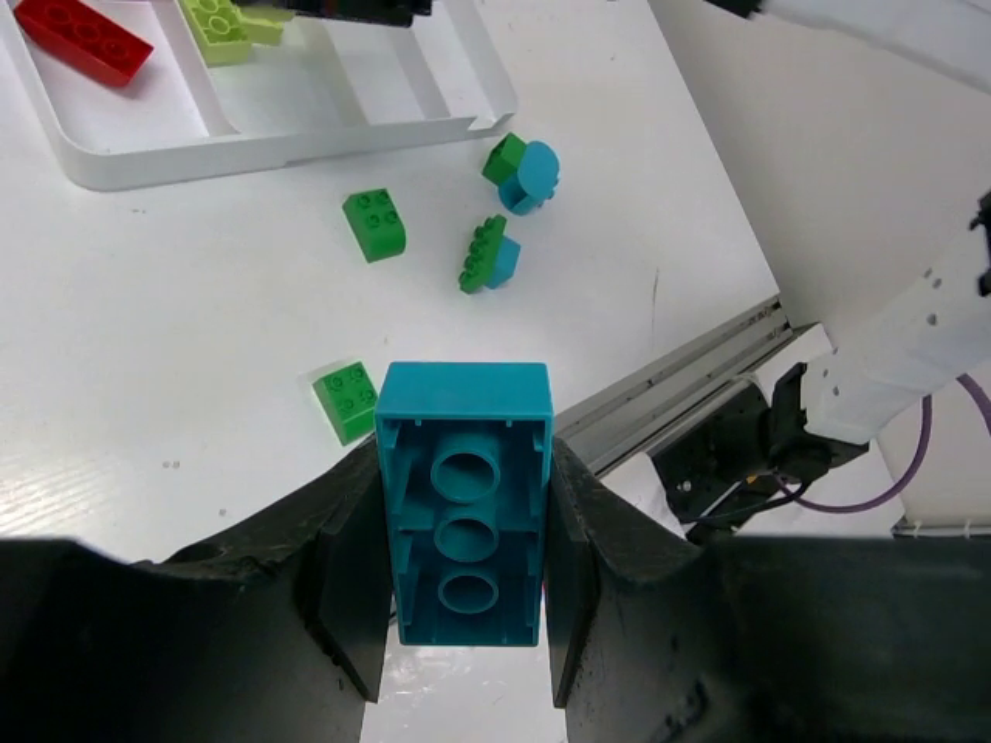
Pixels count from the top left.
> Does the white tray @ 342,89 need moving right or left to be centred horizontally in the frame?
right
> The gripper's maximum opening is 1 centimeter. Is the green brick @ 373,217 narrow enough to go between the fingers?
no
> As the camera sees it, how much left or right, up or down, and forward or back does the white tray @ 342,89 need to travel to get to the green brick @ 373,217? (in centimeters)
right 3.1, down 11.0, back 3.0
